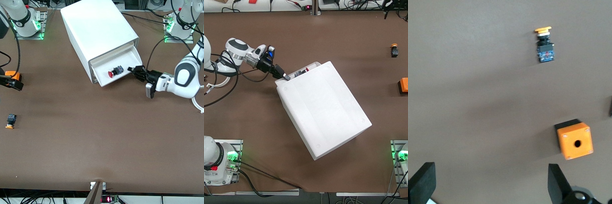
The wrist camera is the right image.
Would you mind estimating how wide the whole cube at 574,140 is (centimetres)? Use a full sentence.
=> From the image, the width of the whole cube at 574,140 is estimated at 8.1 cm.
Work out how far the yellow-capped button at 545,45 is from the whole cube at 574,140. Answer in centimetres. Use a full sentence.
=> The Euclidean distance from the yellow-capped button at 545,45 to the whole cube at 574,140 measures 25.0 cm.
